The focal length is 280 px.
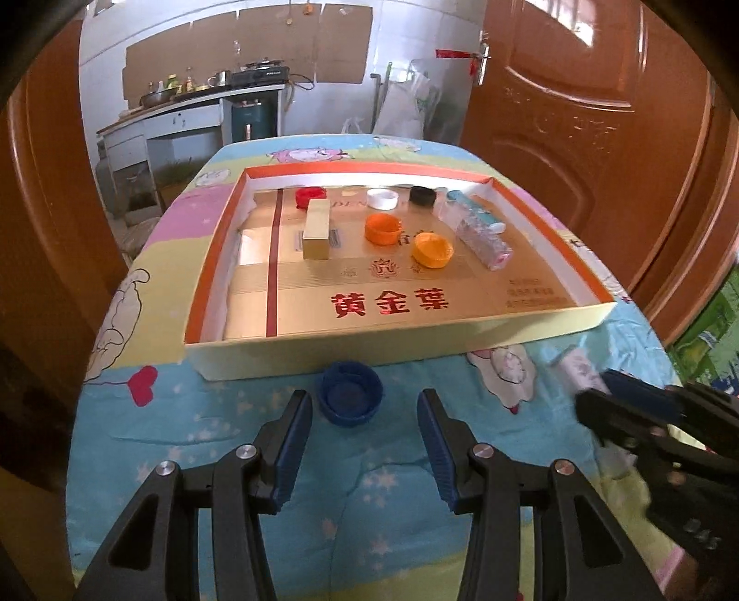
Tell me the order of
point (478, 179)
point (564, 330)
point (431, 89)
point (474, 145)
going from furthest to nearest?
point (431, 89), point (474, 145), point (478, 179), point (564, 330)

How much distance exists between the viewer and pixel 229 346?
111 mm

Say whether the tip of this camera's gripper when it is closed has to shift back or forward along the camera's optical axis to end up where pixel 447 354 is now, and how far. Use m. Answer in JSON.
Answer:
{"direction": "forward", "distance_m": 0.025}

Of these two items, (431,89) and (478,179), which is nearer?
(478,179)

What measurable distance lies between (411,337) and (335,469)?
7.1cm

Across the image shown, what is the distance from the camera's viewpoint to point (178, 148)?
4.288 feet

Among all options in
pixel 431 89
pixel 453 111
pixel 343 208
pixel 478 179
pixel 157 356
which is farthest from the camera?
pixel 453 111

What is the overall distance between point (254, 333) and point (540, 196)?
2.606 ft

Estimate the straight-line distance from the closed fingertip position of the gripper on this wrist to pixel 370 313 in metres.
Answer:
0.058

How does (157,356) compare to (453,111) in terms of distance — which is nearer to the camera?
(157,356)

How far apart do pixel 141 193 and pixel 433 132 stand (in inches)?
73.98

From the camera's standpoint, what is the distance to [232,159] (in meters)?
0.371

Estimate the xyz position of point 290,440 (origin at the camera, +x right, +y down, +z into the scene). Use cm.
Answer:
(-2.5, 3.8, 8.4)

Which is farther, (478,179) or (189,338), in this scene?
(478,179)

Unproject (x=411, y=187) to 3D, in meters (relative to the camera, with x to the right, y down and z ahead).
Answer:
(0.048, -0.148, 0.282)

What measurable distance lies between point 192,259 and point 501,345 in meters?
0.234

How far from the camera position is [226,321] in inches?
6.14

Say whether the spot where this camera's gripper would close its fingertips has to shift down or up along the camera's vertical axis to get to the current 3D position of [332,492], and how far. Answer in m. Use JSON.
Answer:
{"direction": "down", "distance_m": 0.038}

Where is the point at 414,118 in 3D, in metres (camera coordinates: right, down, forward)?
(0.231, -1.009, 1.121)

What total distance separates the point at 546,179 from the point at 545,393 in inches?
27.98

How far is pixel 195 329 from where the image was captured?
12.1 cm

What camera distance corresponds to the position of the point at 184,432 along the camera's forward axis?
110mm

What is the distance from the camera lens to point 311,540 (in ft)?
0.296

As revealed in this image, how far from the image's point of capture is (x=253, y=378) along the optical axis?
0.443ft

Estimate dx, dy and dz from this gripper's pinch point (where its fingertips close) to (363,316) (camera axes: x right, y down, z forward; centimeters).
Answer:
(-0.2, -3.9, 3.9)

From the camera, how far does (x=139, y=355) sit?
0.429 feet
